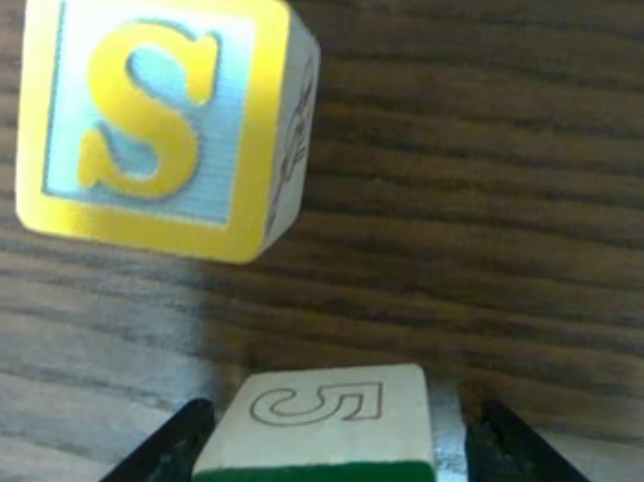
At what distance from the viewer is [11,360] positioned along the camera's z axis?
0.353 feet

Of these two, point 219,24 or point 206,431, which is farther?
point 206,431

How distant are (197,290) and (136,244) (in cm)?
3.3

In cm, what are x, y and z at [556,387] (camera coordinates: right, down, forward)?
(3.9, 2.4, 9.7)

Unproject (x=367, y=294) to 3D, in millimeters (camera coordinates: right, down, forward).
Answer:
(8, 9, 98)

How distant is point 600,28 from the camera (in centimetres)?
8.7

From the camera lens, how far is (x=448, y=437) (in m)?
0.101

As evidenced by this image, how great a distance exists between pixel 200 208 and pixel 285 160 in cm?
1.3

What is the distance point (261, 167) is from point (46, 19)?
0.096ft

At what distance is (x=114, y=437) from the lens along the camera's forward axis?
0.108 m

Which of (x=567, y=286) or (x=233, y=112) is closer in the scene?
(x=233, y=112)

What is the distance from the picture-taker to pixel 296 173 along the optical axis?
86 mm

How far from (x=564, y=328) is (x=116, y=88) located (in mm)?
75

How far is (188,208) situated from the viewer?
68 mm

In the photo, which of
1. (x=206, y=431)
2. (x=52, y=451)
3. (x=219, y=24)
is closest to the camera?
(x=219, y=24)

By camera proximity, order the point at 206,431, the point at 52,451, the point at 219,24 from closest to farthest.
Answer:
the point at 219,24
the point at 206,431
the point at 52,451

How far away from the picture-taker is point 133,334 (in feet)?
0.341

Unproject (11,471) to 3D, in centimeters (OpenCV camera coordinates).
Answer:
(-5.7, 4.2, 11.1)

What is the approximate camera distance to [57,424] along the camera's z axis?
10.9 centimetres

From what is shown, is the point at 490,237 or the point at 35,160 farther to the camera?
the point at 490,237

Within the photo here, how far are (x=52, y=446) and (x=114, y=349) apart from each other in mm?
23

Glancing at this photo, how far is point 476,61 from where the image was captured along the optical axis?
0.090 m
